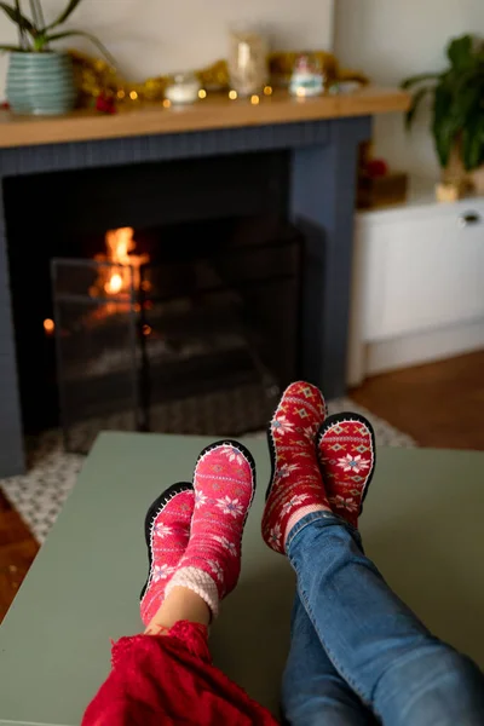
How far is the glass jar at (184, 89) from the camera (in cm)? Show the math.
Opposite edges: (164, 89), (200, 89)
Physical span: about 9.1 cm
Span in pixels = 200 - 164 = 36 px
Focal length: about 870 px
Depth = focal length * physical span / span in pixels = 870 * 9.1 / 36 = 219.9 cm
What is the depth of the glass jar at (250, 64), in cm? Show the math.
Opposite edges: (249, 31), (247, 96)
Physical span: about 17.6 cm
Span in pixels = sqrt((249 - 247)^2 + (96 - 31)^2) = 65 px
Depth = focal length * physical span / span in pixels = 870 * 17.6 / 65 = 235.6 cm
